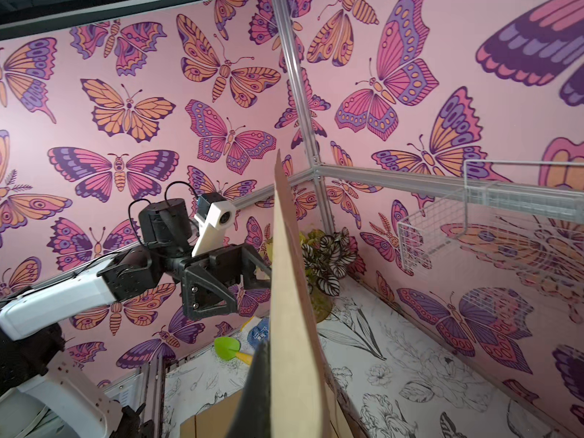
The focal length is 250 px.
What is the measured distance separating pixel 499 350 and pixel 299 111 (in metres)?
0.76

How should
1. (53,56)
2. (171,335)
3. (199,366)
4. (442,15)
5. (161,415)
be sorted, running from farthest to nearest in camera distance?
(171,335)
(199,366)
(161,415)
(53,56)
(442,15)

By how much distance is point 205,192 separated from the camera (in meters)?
0.77

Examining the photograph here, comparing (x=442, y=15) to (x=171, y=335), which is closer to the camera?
(x=442, y=15)

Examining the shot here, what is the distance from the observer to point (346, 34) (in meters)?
0.58

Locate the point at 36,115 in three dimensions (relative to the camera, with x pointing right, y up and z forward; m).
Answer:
(-0.643, 0.242, 0.555)

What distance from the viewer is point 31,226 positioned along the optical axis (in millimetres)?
595

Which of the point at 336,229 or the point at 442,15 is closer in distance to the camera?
the point at 442,15

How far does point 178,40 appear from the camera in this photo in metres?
0.65

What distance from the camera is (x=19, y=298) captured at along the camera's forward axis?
1.161ft

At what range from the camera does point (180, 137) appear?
0.71m

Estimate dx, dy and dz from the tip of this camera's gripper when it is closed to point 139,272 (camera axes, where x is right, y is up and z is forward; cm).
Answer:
(-22.8, -2.8, 26.4)

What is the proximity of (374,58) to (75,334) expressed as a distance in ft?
3.53

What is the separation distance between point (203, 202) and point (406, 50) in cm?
45.5

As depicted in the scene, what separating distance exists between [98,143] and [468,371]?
1044 mm

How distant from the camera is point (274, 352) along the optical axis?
0.08 m

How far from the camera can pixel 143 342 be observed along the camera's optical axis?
797 millimetres

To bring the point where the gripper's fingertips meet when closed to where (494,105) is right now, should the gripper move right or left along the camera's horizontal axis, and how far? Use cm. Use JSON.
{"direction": "right", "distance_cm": 30.8}

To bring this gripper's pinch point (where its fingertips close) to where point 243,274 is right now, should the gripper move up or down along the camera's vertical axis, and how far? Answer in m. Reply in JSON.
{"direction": "down", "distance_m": 0.032}

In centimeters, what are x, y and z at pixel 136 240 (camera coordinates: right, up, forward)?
(-48.0, -6.2, 71.4)

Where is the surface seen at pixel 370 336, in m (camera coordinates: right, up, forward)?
(0.212, -0.303, 0.713)

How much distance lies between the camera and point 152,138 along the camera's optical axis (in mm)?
676

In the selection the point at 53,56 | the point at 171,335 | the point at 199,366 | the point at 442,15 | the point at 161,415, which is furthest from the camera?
the point at 171,335

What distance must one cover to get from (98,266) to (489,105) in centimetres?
65.7

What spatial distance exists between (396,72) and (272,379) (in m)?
0.58

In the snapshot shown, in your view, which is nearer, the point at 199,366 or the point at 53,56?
the point at 53,56

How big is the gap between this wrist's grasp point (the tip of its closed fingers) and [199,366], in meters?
0.82
